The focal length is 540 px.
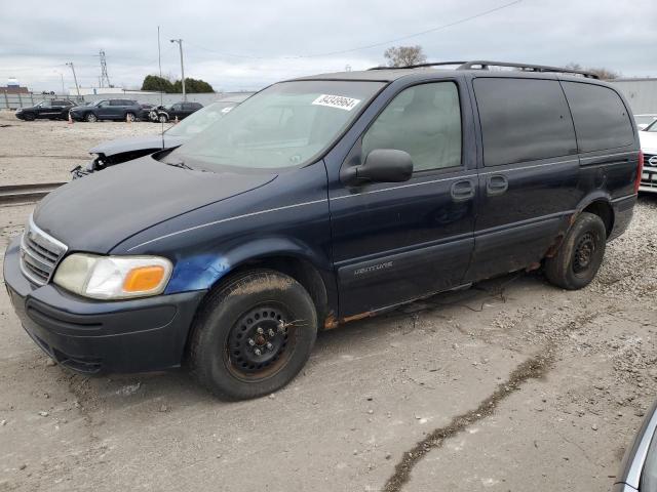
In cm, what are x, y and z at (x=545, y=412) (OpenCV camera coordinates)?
(120, 92, 301)

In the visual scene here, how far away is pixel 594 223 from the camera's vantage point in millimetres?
4727

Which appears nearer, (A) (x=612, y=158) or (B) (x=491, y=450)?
(B) (x=491, y=450)

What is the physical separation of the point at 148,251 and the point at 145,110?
3652 cm

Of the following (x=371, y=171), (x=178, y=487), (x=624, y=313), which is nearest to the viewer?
(x=178, y=487)

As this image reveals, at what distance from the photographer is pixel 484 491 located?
2398 mm

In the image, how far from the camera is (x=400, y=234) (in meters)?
3.40

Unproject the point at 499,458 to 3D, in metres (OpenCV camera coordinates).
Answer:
(0.82, 1.03, 2.62)

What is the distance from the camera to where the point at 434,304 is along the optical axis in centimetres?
447

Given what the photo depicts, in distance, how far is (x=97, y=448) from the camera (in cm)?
265

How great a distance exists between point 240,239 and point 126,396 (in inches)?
46.2

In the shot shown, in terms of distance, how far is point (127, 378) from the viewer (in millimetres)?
3273

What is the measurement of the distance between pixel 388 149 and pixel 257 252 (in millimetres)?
1053

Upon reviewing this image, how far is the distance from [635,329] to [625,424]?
1416 millimetres

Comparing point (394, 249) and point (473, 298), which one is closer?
point (394, 249)

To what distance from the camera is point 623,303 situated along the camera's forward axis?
4.59 meters

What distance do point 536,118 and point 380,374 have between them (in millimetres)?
2346

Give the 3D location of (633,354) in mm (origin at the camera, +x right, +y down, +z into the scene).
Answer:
(2079, 737, 3693)

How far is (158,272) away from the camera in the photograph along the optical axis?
2.61 m

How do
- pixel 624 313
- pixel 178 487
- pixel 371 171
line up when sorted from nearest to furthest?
pixel 178 487 → pixel 371 171 → pixel 624 313

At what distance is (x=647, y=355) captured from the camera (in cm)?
367

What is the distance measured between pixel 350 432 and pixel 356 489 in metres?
0.42

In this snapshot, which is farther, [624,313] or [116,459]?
[624,313]
